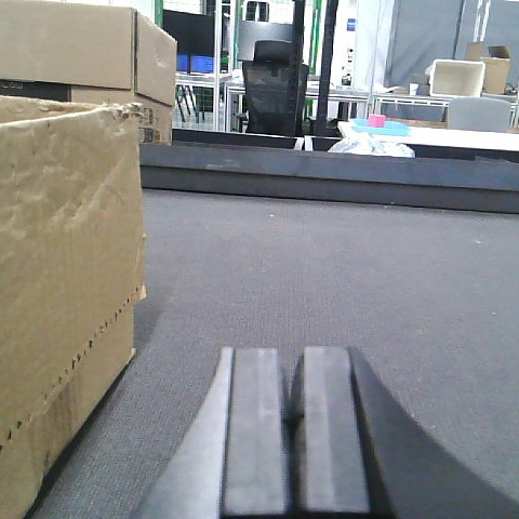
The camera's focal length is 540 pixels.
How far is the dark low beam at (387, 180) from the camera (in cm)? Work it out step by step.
Real size ≈ 8.3 cm
Opposite edges: (386, 203), (389, 158)
Size in pixels = √((389 - 386)² + (203 - 158)²) = 45 px
Distance = focal length · real size / size in pixels = 540 · 8.3 / 45 = 99.6 cm
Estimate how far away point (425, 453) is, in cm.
8.0
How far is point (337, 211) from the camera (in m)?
0.913
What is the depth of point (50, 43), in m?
0.889
